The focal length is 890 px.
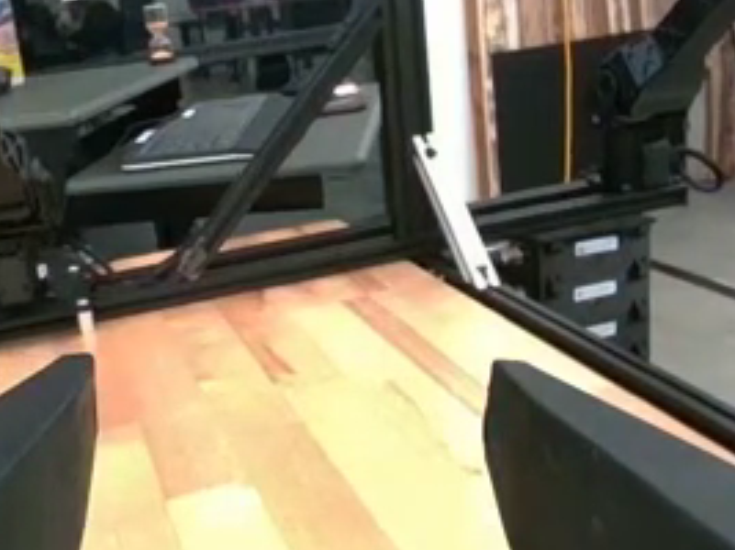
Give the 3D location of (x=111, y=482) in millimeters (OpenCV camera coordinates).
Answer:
(-148, 120, 502)

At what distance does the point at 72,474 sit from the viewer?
90mm

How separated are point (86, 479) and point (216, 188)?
2.888 ft

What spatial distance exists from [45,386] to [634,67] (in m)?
0.893

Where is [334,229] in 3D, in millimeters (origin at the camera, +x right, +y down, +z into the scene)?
(-36, -45, 881)

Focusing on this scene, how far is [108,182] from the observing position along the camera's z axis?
3.282ft

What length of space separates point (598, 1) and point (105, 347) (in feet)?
10.407

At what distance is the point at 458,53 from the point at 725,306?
125.9cm

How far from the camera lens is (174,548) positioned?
44.0 cm

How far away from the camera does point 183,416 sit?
0.578 m

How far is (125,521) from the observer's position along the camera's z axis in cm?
46.5

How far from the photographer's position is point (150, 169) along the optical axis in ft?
3.293

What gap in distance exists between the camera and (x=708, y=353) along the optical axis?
277.7 centimetres

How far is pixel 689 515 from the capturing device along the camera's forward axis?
0.074 meters

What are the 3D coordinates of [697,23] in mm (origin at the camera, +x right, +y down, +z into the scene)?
(279, -219, 823)

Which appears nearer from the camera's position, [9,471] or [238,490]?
[9,471]

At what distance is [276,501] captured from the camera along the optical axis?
47.8 centimetres

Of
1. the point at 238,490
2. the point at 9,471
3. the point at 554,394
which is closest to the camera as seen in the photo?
the point at 9,471

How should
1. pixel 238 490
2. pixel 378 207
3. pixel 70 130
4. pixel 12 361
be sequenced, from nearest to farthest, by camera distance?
pixel 238 490 → pixel 12 361 → pixel 378 207 → pixel 70 130

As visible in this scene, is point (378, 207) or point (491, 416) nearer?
point (491, 416)

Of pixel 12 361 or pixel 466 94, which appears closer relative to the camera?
pixel 12 361

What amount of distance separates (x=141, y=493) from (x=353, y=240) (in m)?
0.428

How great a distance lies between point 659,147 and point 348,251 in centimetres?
34.0
